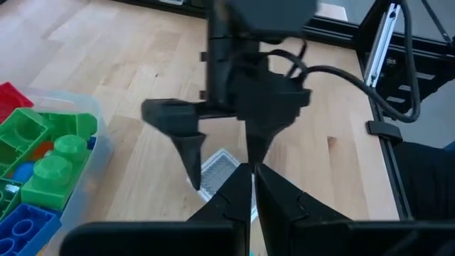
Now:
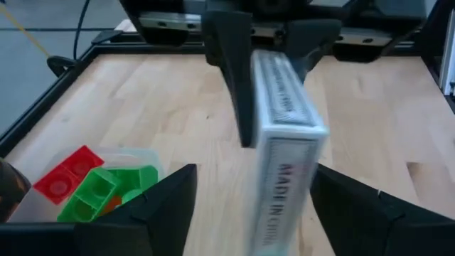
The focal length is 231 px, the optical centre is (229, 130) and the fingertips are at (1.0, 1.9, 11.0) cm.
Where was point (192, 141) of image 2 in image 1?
[138, 97]
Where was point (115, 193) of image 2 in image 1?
[46, 137]
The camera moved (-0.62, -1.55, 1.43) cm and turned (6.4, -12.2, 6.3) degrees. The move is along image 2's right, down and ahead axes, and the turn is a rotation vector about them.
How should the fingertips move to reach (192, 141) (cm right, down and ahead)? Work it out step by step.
Same point in image 1: (138, 97)
Lens distortion: small
Corrected for the turn = (138, 97) rotated by (-6.4, 12.2, -6.3) degrees = (190, 131)
Disparity in y = 131 - 141 = -10 px
Pixels from centre = 131 - 130 = 1 px
Depth = (focal length * move down - pixels from centre * move ahead) / disparity = (231 * (-1.55) - 1 * 1.43) / (-10) = (-358.05 - 1.43) / (-10) = -359.48 / (-10) = 35.9 cm
Right of the camera = (x - centre x) * depth / focal length = (192 - 229) * 35.9 / 231 = -5.8 cm
Down from the camera = (y - centre y) * depth / focal length = (141 - 130) * 35.9 / 231 = 1.7 cm
From the fingertips = (right, down, depth) - fingertips = (-5.8, 1.7, 35.9) - (1.0, 1.9, 11.0) = (-6.8, -0.2, 24.9) cm
Between the fingers? no
